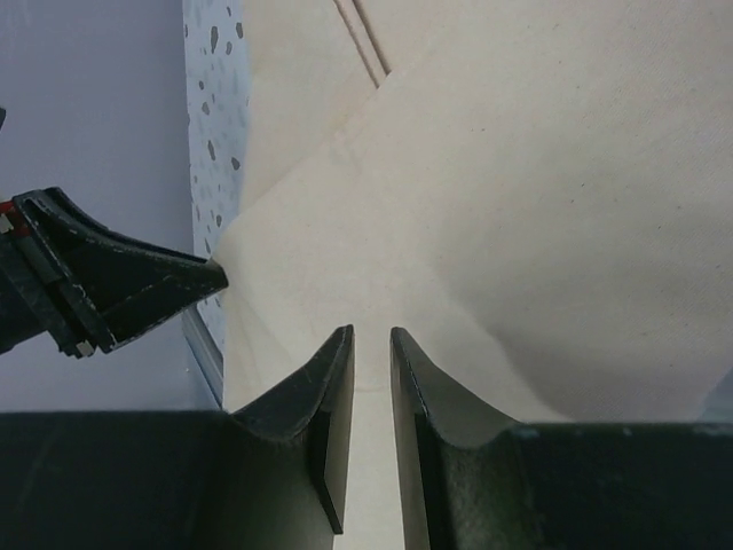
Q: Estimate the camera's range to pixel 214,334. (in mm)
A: 591 mm
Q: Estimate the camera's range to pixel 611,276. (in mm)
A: 145 mm
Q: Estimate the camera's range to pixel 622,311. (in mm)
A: 144 mm
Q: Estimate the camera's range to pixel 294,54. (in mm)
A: 261 mm
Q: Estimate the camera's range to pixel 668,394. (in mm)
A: 138 mm
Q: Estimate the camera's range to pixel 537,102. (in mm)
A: 151 mm
